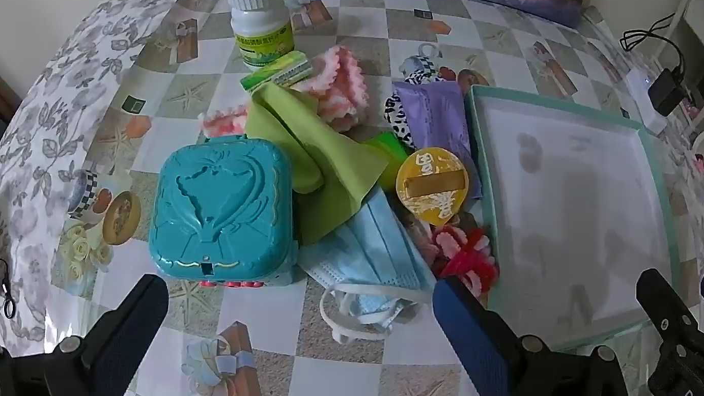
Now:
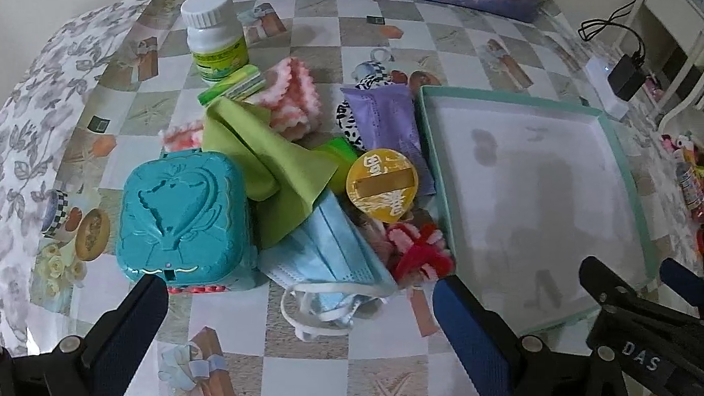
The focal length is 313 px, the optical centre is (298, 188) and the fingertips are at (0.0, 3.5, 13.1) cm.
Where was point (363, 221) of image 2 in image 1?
[410, 221]
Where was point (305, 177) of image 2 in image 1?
[354, 172]
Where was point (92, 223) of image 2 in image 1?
[122, 206]
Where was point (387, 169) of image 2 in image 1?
[439, 169]
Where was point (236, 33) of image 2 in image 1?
[282, 18]
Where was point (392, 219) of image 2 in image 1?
[440, 221]
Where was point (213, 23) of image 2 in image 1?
[259, 5]
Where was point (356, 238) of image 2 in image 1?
[404, 240]
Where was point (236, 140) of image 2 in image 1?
[281, 128]
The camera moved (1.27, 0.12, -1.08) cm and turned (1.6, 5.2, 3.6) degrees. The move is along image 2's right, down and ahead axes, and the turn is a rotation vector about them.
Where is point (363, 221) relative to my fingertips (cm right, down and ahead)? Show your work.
In image 1: (410, 221)
Lens distortion: too large to triangulate
Depth by eye ≈ 22.5 cm
Right of the camera = (x - centre x) × depth / focal length = (363 - 298) × 22.5 / 313 = 4.7 cm
Down from the camera = (y - centre y) × depth / focal length = (221 - 188) × 22.5 / 313 = 2.4 cm
Offset = (right, down, depth) - fingertips = (4.7, 2.4, 22.5) - (0.0, 3.5, 13.1) = (4.7, -1.1, 9.4) cm
Is that point where the fingertips would close? no
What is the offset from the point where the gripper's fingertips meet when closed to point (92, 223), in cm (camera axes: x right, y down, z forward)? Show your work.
In image 1: (122, 206)
Lens distortion: too large to triangulate
Depth by eye ≈ 25.6 cm
Right of the camera ≈ -20.1 cm
Down from the camera ≈ 3.4 cm
Offset = (right, down, depth) - fingertips = (-20.1, 3.4, 25.6) - (0.0, 3.5, 13.1) = (-20.1, -0.1, 12.5) cm
Is that point where the fingertips would close? no
